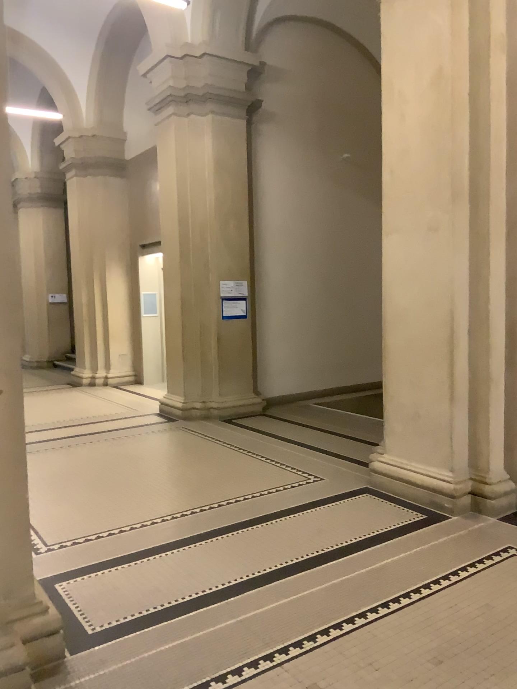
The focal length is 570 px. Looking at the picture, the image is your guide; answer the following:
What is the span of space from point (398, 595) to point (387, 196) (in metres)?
2.87

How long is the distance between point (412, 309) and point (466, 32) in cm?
195

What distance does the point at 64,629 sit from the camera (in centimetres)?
270

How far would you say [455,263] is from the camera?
162 inches

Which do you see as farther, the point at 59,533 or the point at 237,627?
the point at 59,533

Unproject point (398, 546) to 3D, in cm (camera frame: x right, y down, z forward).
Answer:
(86, 128, 351)

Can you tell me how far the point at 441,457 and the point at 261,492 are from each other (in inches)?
55.1

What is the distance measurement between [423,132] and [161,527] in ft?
11.0

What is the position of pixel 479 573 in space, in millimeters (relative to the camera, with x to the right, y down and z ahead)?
(1215, 1294, 3145)

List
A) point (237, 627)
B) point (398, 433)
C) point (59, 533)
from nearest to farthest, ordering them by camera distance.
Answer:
point (237, 627), point (59, 533), point (398, 433)

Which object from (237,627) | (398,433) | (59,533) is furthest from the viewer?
(398,433)

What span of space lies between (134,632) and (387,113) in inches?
153

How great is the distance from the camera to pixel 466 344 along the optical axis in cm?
414

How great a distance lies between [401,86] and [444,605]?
3537 millimetres

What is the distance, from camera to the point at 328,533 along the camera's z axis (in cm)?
374

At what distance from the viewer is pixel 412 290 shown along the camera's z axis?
433cm

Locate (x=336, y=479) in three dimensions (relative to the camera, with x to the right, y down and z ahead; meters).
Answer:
(0.66, 1.18, 4.77)

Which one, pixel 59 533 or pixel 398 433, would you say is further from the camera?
pixel 398 433

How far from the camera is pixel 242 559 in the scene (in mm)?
3375

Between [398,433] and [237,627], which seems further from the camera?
[398,433]

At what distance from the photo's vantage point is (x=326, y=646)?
2533 mm

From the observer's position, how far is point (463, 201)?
159 inches

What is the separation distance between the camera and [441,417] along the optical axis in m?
4.23
